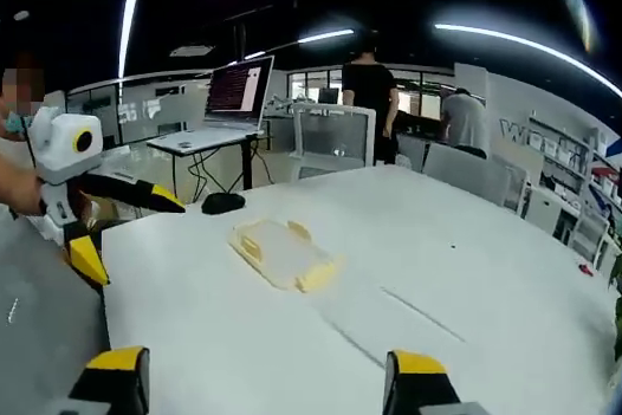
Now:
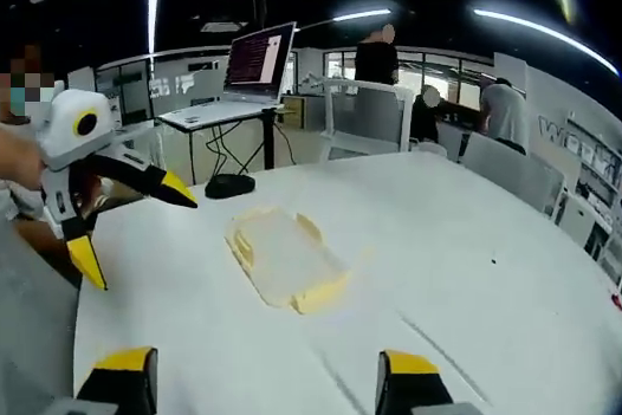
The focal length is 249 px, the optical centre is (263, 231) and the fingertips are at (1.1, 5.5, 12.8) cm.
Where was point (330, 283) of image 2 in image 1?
[324, 269]
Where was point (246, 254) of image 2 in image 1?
[253, 252]
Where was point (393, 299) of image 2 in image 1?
[377, 279]
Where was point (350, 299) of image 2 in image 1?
[342, 280]
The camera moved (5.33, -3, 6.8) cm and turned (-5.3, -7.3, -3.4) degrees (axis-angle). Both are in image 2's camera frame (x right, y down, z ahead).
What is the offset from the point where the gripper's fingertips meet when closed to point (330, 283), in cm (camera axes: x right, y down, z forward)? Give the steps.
Same point in image 1: (324, 269)
Lens distortion: small
Without the rotation = (324, 269) rotated by (5.3, 7.3, 3.4) degrees = (356, 251)
Shift in y = 251 - 283 = -32 px
Pixels from centre = 251 - 231 = 20 px
Depth = (focal length × move down - pixels from centre × move ahead) / shift = (249 × (-3) - 20 × 6.8) / (-32) = (-747 - 136) / (-32) = -883 / (-32) = 27.6 cm
Right of the camera ≈ 7.7 cm
Down from the camera ≈ 5.9 cm
From the fingertips = (right, down, depth) - fingertips = (7.7, 5.9, 27.6) - (1.1, 5.5, 12.8) = (6.6, 0.4, 14.8) cm
If I closed now, would that point be between the fingertips? no
